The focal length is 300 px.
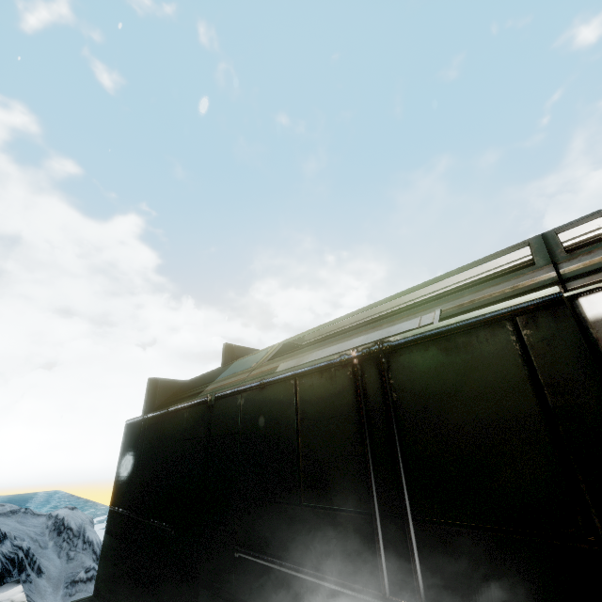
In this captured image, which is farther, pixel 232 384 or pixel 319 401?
pixel 232 384

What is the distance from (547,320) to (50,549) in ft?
41.1

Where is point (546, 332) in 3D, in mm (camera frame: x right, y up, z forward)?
(1233, -159, 1515)

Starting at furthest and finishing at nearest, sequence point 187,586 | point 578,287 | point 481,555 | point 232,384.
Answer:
1. point 232,384
2. point 187,586
3. point 578,287
4. point 481,555

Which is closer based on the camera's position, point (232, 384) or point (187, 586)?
point (187, 586)

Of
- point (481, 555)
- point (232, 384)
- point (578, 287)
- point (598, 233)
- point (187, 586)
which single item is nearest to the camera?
point (481, 555)

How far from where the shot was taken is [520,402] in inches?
59.6

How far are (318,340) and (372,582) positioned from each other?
3.37m

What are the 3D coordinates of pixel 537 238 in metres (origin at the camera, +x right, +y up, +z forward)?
(2.06, 0.54, 2.62)

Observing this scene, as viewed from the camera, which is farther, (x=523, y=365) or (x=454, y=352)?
(x=454, y=352)

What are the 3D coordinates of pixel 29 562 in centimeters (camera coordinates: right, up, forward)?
(-645, -621, 716)

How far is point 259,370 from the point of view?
13.8 feet

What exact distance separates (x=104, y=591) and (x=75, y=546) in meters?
5.68

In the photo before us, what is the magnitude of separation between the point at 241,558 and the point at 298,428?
4.27ft

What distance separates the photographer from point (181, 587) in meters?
3.22

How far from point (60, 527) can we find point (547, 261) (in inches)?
517

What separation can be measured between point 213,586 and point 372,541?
2.02 metres

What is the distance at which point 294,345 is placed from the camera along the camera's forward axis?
17.0 feet

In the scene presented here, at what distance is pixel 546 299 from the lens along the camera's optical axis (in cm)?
155

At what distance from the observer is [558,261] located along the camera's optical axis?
2100 mm

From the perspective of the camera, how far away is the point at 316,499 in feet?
7.40

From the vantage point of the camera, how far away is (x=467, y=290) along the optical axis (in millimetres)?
2533

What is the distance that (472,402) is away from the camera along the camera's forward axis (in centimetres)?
167
